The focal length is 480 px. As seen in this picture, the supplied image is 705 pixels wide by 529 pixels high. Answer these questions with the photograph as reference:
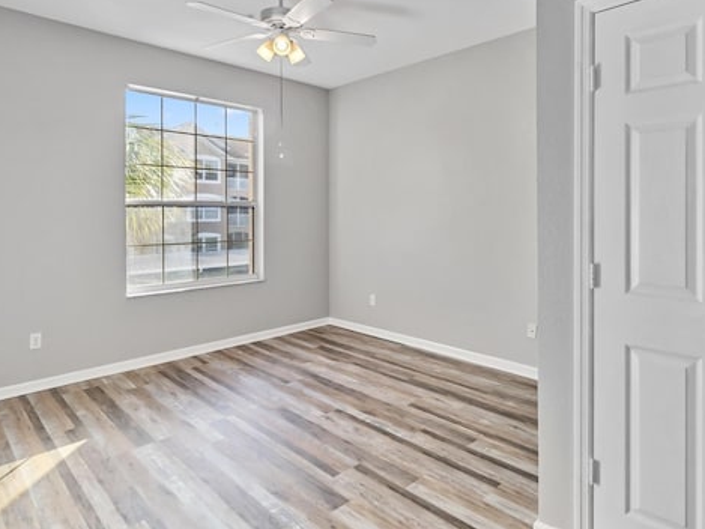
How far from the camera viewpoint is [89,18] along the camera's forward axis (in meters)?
3.65

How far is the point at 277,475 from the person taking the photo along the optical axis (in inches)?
98.8

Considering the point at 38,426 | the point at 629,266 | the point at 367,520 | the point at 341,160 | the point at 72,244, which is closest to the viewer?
the point at 629,266

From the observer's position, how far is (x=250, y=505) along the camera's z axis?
2261mm

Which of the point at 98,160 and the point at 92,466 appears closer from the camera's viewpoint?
the point at 92,466

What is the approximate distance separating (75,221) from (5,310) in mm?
804

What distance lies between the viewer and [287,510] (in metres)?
2.22

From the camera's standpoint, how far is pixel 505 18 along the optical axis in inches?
137

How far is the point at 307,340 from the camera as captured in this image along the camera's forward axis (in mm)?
5104

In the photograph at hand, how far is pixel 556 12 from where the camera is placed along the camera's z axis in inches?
69.7

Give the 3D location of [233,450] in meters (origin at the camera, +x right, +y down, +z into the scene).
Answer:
(-0.67, 1.06, 2.80)

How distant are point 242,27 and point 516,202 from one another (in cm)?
262

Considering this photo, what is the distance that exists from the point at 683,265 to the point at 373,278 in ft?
12.5

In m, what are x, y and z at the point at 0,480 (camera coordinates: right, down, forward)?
(-1.77, 1.08, 2.53)

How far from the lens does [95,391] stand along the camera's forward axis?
12.2 feet

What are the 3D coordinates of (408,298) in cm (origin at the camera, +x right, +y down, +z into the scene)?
(58, 34, 489)

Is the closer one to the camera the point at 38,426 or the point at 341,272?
the point at 38,426

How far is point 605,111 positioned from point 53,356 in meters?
4.12

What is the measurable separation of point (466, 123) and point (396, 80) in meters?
1.04

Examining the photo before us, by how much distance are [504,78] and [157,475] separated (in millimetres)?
3746

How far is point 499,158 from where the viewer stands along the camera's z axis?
3.99 meters

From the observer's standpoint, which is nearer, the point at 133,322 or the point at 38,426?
the point at 38,426

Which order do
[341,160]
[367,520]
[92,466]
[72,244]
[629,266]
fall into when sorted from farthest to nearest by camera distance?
[341,160] > [72,244] > [92,466] > [367,520] > [629,266]
